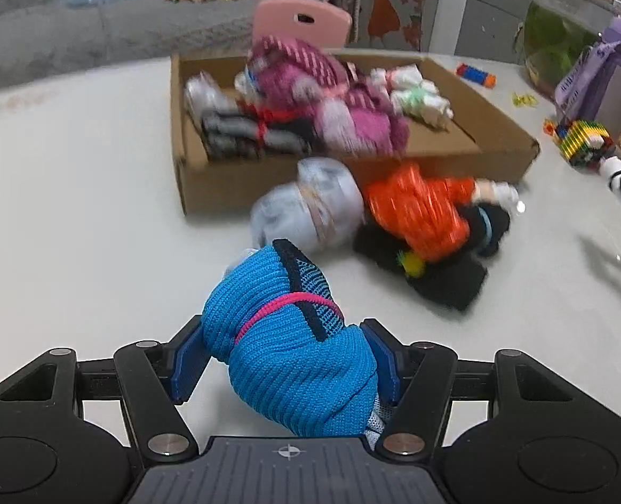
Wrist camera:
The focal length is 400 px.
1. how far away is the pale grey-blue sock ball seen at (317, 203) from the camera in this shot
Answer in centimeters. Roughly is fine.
23 cm
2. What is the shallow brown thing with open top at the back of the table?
A cardboard box.
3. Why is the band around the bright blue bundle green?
It isn't green; it's pink.
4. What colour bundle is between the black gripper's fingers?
The bright blue one.
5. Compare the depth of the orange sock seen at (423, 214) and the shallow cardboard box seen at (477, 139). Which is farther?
the shallow cardboard box
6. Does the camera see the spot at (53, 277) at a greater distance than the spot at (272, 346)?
yes
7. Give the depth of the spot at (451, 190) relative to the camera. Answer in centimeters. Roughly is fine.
28 cm
